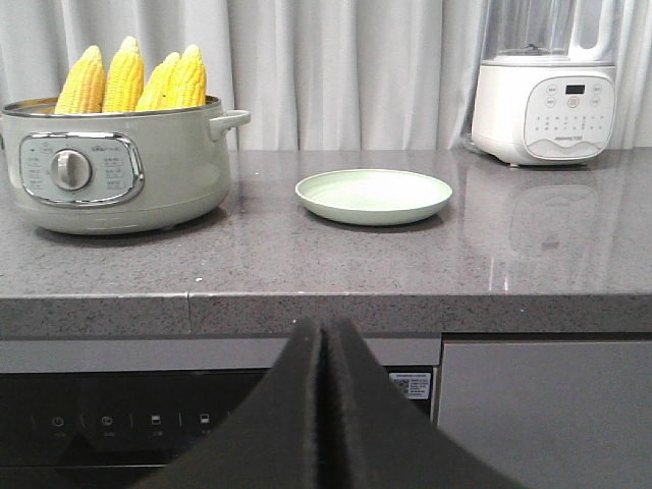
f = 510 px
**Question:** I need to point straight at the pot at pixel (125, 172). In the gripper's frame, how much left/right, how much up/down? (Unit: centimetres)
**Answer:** 19.6 cm to the left and 5.8 cm down

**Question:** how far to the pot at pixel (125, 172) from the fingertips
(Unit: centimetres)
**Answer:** 44.6 cm

